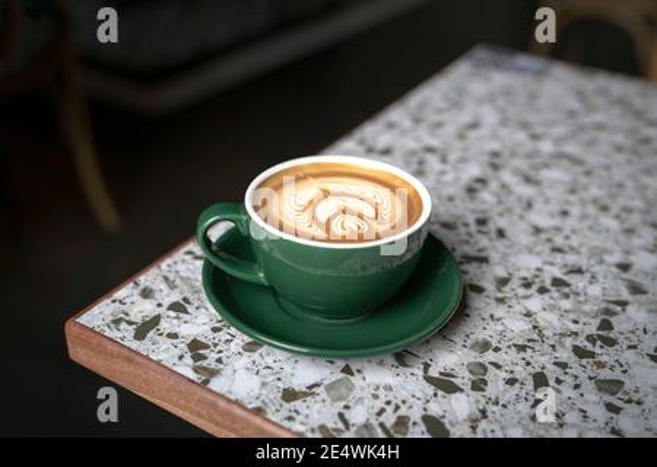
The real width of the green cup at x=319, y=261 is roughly 12 cm.
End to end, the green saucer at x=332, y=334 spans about 14 cm.
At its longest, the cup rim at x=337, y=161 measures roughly 11 cm.
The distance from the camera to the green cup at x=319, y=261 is 61 cm.
